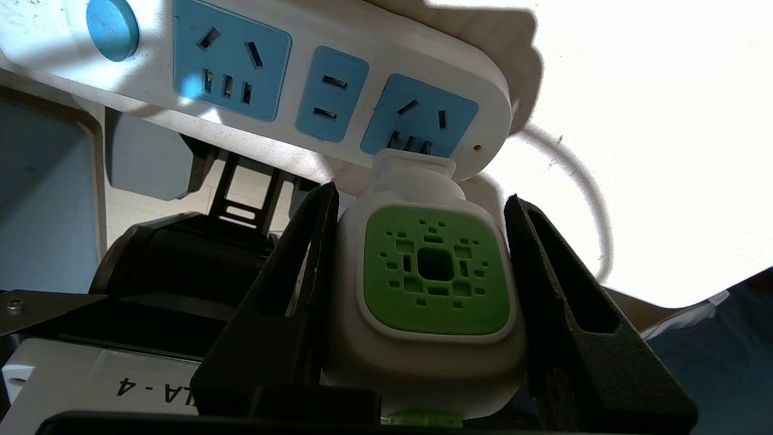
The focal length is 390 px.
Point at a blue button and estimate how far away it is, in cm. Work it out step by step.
Position in the image: (112, 20)
Opposite edges: (88, 31), (139, 31)
Span in the image = 139 - 88 = 51 px
Actual span ≈ 1.6 cm
Distance from the camera = focal length · actual span / span in the image = 390 · 1.6 / 51 = 12.2 cm
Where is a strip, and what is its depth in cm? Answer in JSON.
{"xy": [302, 54], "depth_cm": 13.5}
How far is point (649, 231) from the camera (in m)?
0.23
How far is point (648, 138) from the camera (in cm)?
18.8
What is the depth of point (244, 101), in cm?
14.9
